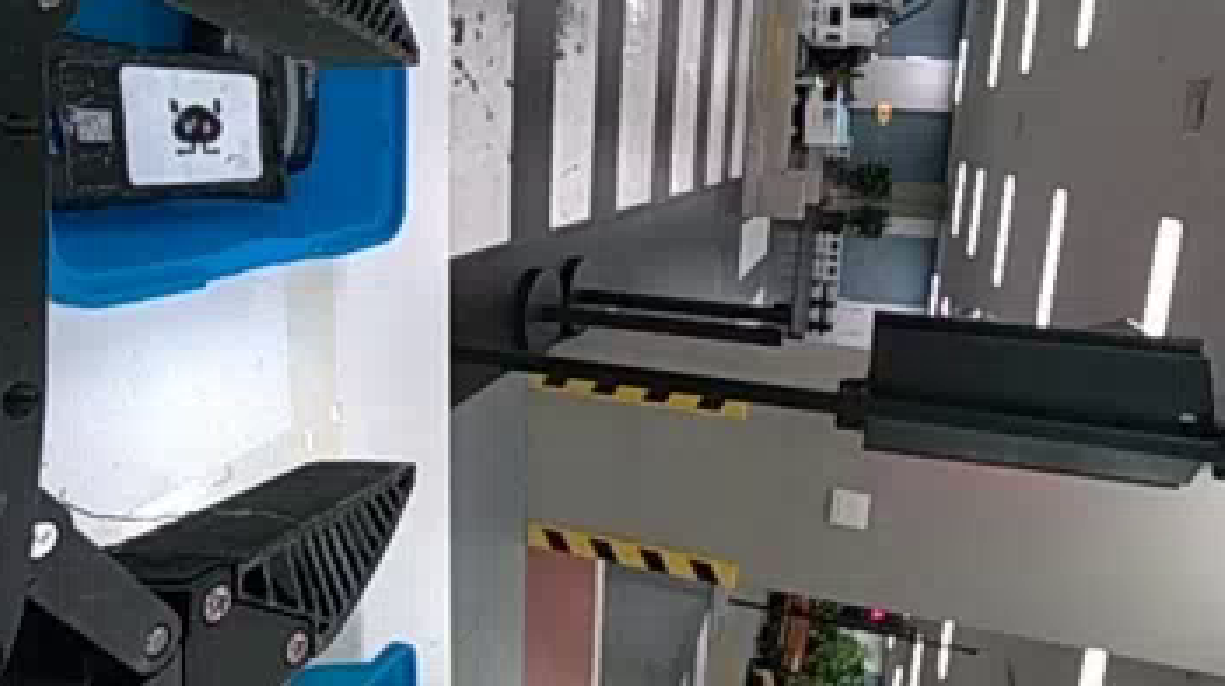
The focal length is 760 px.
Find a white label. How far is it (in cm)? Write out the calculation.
Location: (190, 106)
Edges: (192, 71), (192, 183)
Size in pixels = 183 - 71 = 112 px
Real size ≈ 5.6 cm
Depth = focal length * real size / size in pixels = 760 * 5.6 / 112 = 38.0 cm
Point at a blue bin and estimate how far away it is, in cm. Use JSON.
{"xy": [134, 253], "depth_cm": 34.1}
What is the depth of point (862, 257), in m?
12.73
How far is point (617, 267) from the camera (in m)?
3.62
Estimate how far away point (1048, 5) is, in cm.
715.4
